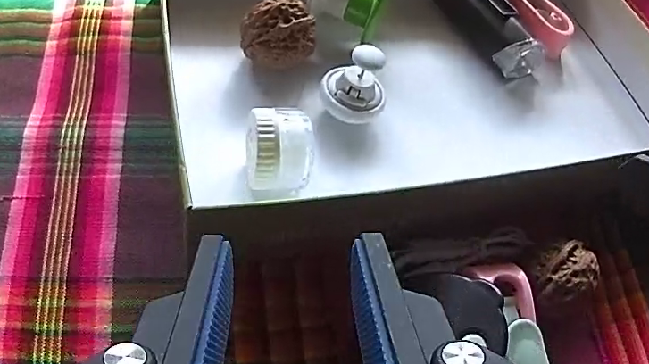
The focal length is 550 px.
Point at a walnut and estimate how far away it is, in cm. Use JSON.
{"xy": [278, 32], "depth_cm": 21.1}
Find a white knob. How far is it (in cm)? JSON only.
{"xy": [354, 86], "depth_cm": 20.2}
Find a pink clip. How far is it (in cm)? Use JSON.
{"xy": [544, 20], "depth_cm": 25.8}
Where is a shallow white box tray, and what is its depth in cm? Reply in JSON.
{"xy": [433, 130], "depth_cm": 22.0}
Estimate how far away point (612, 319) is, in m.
0.169
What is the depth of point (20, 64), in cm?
21.4
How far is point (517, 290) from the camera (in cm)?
15.4
